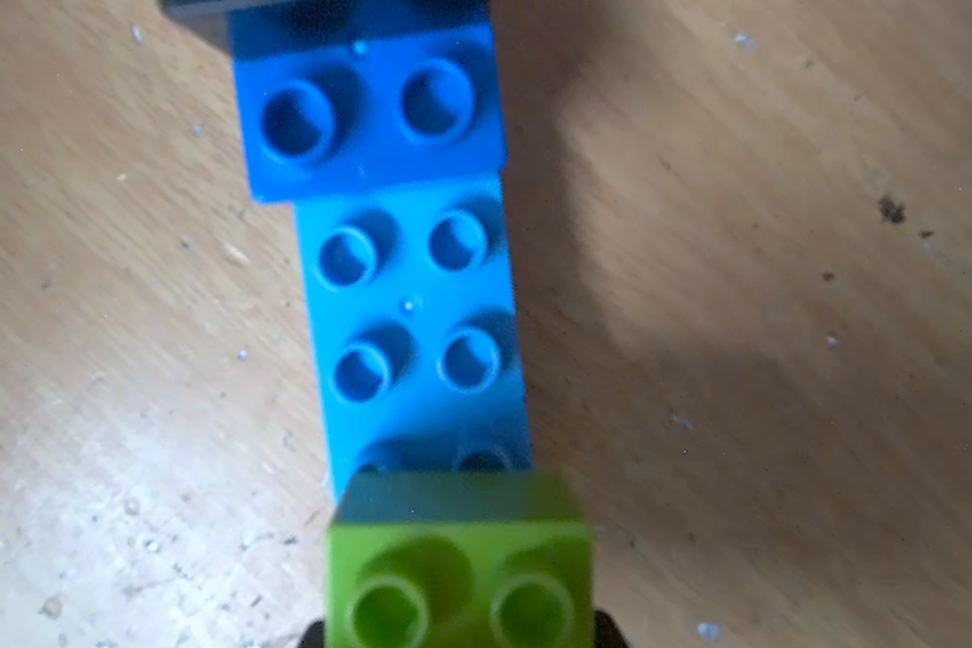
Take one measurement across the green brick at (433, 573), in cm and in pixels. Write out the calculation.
True span ≈ 2.8 cm
Endpoints: (327, 574), (591, 572)
Span in the image = √((591 - 327)² + (574 - 572)²) = 264 px
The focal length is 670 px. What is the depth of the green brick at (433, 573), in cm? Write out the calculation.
Distance = focal length × true span / span in the image = 670 × 2.8 / 264 = 7.1 cm
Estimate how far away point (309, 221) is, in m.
0.086
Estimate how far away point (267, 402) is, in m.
0.125
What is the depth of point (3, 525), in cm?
12.9
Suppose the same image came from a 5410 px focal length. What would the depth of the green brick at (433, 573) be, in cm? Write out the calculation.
Distance = focal length × true span / span in the image = 5410 × 2.8 / 264 = 57.4 cm
